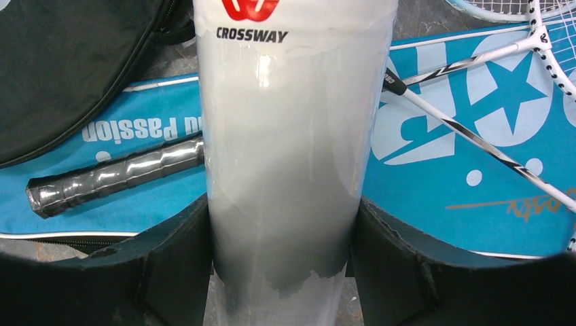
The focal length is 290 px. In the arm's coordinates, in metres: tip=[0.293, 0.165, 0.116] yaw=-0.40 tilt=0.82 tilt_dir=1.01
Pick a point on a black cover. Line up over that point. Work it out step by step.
Black cover: pixel (77, 43)
Going straight down, the gripper lands at: (283, 197)
Offset right in the picture ≈ -0.128 m
Offset up in the picture ≈ 0.093 m
Picture right, in the arm's axes = (cos(yaw), sin(yaw)) = (cos(-0.40), sin(-0.40)) = (0.921, -0.389)
Picture up, in the arm's axes = (-sin(yaw), cos(yaw)) = (0.389, 0.921)
Move = offset right × picture right + offset up × picture up = -0.128 × (0.921, -0.389) + 0.093 × (0.389, 0.921) = (-0.082, 0.135) m
Target = tip + move = (0.293, 0.165) + (-0.082, 0.135) = (0.211, 0.300) m
Distance to move = √((-0.082)² + 0.135²) = 0.158 m
Lined up to begin with (within 0.02 m)? 0.158 ≥ 0.02, so no
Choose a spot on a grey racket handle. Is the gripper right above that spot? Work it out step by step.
Grey racket handle: pixel (56, 193)
Going straight down, the gripper lands at: (283, 197)
Offset right in the picture ≈ -0.146 m
Offset up in the picture ≈ -0.007 m
Picture right, in the arm's axes = (cos(yaw), sin(yaw)) = (cos(-0.40), sin(-0.40)) = (0.921, -0.389)
Picture up, in the arm's axes = (-sin(yaw), cos(yaw)) = (0.389, 0.921)
Move = offset right × picture right + offset up × picture up = -0.146 × (0.921, -0.389) + (-0.007) × (0.389, 0.921) = (-0.137, 0.050) m
Target = tip + move = (0.293, 0.165) + (-0.137, 0.050) = (0.156, 0.215) m
Distance to move = √((-0.137)² + 0.050²) = 0.146 m
Lined up (within 0.02 m)? 0.146 ≥ 0.02, so no
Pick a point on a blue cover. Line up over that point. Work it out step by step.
Blue cover: pixel (437, 183)
Going straight down, the gripper lands at: (283, 197)
Offset right in the picture ≈ 0.157 m
Offset up in the picture ≈ -0.010 m (as if seen from straight overhead; perspective puts the point's pixel above the landing spot)
Picture right, in the arm's axes = (cos(yaw), sin(yaw)) = (cos(-0.40), sin(-0.40)) = (0.921, -0.389)
Picture up, in the arm's axes = (-sin(yaw), cos(yaw)) = (0.389, 0.921)
Move = offset right × picture right + offset up × picture up = 0.157 × (0.921, -0.389) + (-0.010) × (0.389, 0.921) = (0.141, -0.070) m
Target = tip + move = (0.293, 0.165) + (0.141, -0.070) = (0.434, 0.095) m
Distance to move = √(0.141² + (-0.070)²) = 0.157 m
Lined up to begin with (within 0.02 m)? 0.157 ≥ 0.02, so no
